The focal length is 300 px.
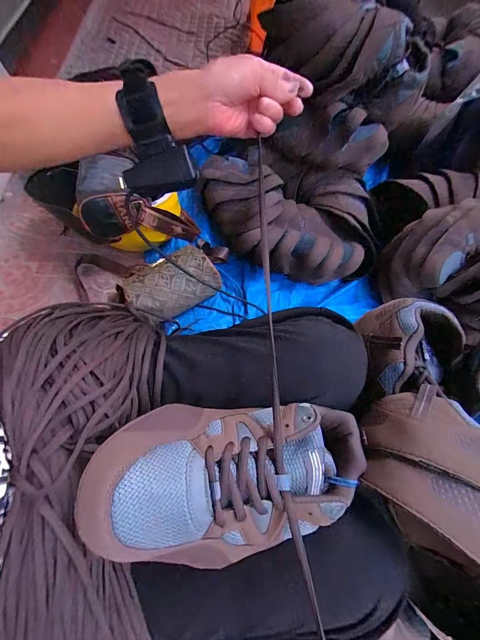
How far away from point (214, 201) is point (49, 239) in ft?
1.554

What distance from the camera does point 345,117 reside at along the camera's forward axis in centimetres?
71.5

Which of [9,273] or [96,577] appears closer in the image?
[96,577]

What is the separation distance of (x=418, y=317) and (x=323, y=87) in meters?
0.683

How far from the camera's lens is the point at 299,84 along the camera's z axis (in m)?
0.300

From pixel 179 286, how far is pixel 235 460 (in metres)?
0.514

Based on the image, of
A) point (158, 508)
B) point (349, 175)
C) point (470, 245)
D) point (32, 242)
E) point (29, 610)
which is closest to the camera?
point (158, 508)

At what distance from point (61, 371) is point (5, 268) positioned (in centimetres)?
70.9

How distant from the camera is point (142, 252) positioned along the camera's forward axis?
799 mm

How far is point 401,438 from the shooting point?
0.256m

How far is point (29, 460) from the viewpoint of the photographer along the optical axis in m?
0.229

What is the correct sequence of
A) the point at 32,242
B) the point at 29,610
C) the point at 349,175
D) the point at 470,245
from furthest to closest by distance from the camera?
the point at 32,242 → the point at 349,175 → the point at 470,245 → the point at 29,610

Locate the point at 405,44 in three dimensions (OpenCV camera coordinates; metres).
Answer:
(0.360, -0.599, 0.646)

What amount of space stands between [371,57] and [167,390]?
836mm

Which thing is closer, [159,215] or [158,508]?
[158,508]

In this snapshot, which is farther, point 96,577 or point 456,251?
point 456,251

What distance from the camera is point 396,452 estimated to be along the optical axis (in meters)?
0.250

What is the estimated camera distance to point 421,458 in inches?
9.39

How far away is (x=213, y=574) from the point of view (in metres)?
0.251

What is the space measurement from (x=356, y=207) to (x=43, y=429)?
0.803 metres

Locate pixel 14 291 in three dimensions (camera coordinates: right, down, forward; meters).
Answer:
(-0.585, -0.073, 0.772)

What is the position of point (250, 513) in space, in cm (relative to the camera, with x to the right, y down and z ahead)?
(0.7, 13.5, 20.7)

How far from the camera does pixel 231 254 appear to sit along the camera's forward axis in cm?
79.2
